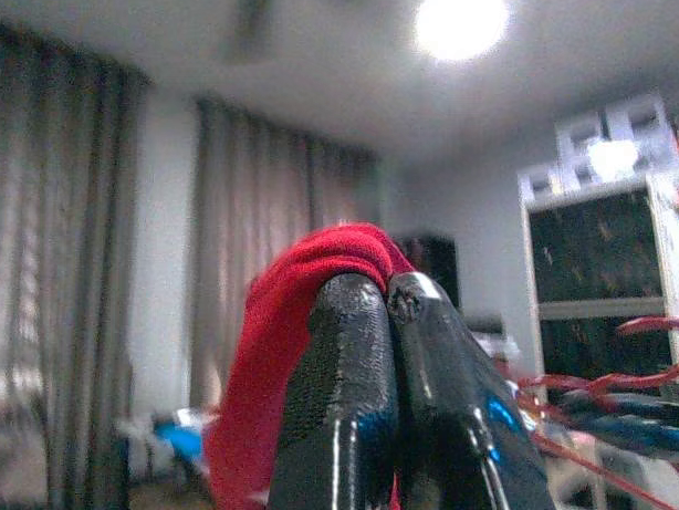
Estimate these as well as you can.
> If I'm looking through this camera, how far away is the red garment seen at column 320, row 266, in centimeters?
around 9.5 cm
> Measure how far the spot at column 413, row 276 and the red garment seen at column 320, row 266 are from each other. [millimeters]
around 20 mm
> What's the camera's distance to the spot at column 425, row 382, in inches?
around 2.4 in
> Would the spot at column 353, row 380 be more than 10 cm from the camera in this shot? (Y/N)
N
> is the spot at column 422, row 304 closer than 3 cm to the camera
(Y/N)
N
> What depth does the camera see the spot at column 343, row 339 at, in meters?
around 0.066 m
